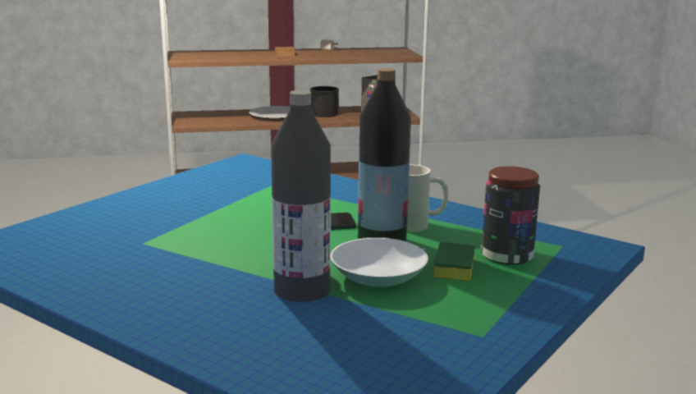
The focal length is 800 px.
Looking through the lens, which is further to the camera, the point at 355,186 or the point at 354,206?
the point at 355,186

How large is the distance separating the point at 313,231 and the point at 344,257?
157mm

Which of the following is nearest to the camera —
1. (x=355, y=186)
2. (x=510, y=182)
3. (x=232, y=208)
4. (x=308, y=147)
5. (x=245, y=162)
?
(x=308, y=147)

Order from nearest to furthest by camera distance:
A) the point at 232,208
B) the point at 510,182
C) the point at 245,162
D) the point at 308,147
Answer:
the point at 308,147 < the point at 510,182 < the point at 232,208 < the point at 245,162

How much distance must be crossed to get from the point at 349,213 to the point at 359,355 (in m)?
0.520

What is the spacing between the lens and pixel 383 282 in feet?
3.988

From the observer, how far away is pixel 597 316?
2543 millimetres

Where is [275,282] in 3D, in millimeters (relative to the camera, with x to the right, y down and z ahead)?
(-111, 131, 1218)

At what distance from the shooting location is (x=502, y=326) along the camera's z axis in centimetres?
113.6

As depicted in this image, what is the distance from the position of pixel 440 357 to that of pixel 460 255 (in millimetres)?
286

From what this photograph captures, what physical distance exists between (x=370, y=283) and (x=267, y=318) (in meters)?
0.173

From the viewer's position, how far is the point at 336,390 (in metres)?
0.976

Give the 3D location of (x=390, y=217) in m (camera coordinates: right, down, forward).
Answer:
(0.073, 0.035, 1.366)

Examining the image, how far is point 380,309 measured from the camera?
1.182 m

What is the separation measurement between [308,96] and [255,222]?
0.446 m

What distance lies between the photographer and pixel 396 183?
4.427 feet

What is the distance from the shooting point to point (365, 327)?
3.698 feet

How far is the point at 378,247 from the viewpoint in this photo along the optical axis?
134.4 cm

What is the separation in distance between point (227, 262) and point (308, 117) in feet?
1.094

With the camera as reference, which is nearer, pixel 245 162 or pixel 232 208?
pixel 232 208

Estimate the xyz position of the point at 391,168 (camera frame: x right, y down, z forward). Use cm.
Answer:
(7.4, -4.8, 133.8)

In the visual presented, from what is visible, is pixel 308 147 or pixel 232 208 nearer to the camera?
pixel 308 147

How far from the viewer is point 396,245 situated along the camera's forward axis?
133.9 cm
